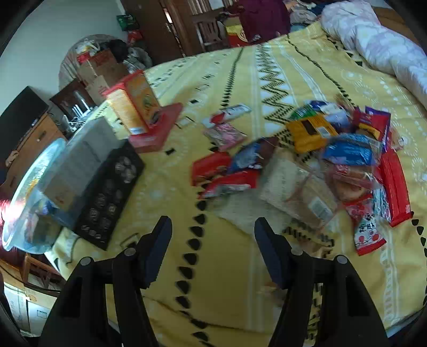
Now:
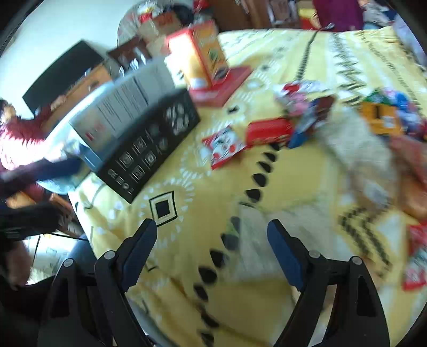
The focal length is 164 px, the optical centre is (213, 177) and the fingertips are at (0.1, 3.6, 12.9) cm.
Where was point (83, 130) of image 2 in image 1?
[51, 194]
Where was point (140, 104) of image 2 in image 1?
[93, 163]
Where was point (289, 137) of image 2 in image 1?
[226, 167]
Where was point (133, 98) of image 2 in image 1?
[86, 159]
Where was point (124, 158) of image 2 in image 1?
[91, 213]
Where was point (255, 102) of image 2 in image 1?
[188, 140]
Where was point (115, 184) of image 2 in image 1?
[89, 237]
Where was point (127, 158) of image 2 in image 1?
[93, 213]
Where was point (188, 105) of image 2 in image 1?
[132, 156]
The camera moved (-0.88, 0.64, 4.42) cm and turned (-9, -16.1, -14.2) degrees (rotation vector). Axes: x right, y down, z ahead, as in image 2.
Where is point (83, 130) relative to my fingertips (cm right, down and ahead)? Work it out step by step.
In image 1: (51, 194)
Lens distortion: too large to triangulate
Depth by eye ≈ 14.5 cm
Right of the camera ≈ -15.7 cm
Down from the camera ≈ -5.7 cm
Offset = (right, down, depth) - fingertips = (-15.7, -5.7, 14.5) - (0.1, 3.6, 12.9) = (-15.8, -9.3, 1.6) cm
Would closing now pinch that exact spot? no
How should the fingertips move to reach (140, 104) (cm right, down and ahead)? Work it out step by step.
In image 1: (93, 163)
Lens distortion: too large to triangulate
Depth by eye ≈ 19.8 cm
Right of the camera ≈ -10.2 cm
Down from the camera ≈ -10.3 cm
Offset = (right, down, depth) - fingertips = (-10.2, -10.3, 19.8) - (0.1, 3.6, 12.9) = (-10.3, -13.9, 6.9) cm
Would closing now pinch that exact spot? no
